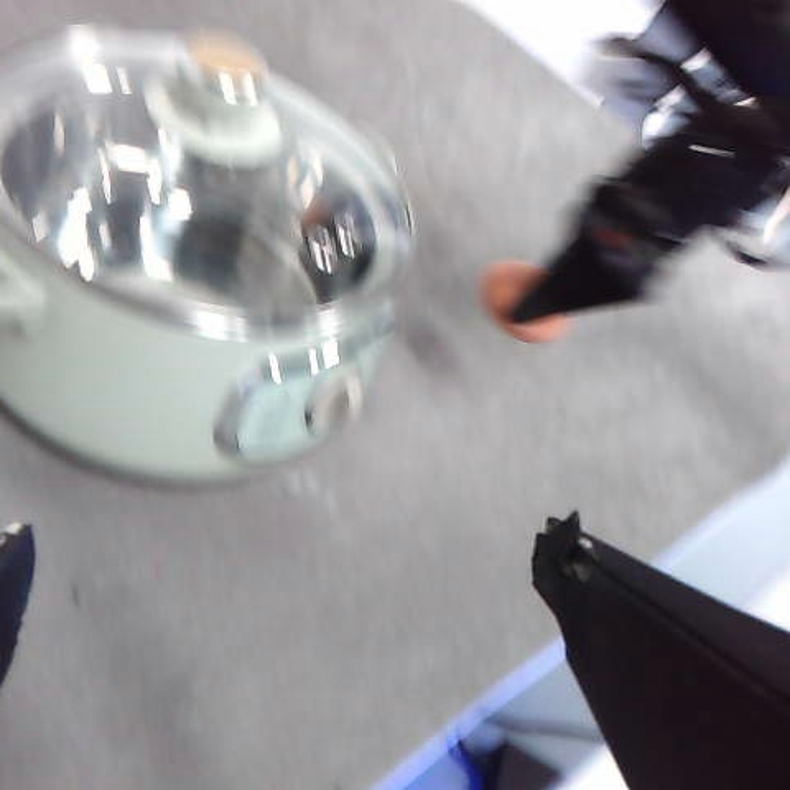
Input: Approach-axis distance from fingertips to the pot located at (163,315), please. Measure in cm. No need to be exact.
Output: 20
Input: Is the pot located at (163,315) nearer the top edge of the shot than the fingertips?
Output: yes
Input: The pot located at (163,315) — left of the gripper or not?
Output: yes
